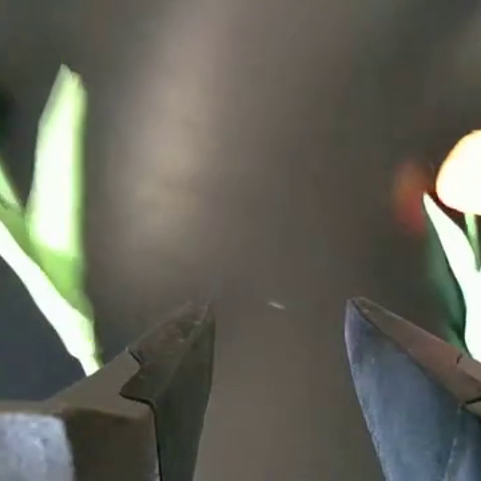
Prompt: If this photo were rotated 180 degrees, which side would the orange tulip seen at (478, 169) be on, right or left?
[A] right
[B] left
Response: B

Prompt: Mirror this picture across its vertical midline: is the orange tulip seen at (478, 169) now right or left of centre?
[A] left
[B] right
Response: A

